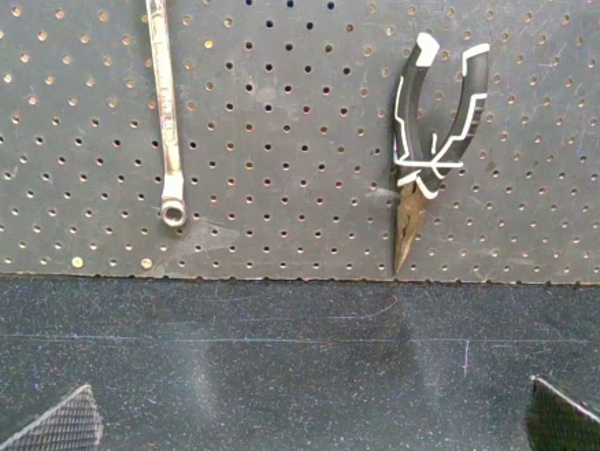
Relative to my gripper, is the pliers on the left or the right? right
Looking at the image, does the pegboard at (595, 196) sit to the right of the end effector? Answer yes or no. yes
How far in front of the tool tip does the pliers sit along the approach axis, ignoring sideways offset? Give it in millimeters. 210
The pegboard — how far ahead of the fingertips along the approach axis? Give it in millimeters. 263
